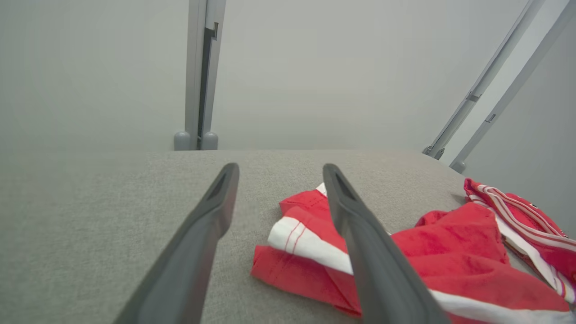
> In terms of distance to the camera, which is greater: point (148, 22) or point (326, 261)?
point (148, 22)
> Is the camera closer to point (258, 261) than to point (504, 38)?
yes
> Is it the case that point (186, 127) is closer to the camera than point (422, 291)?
no
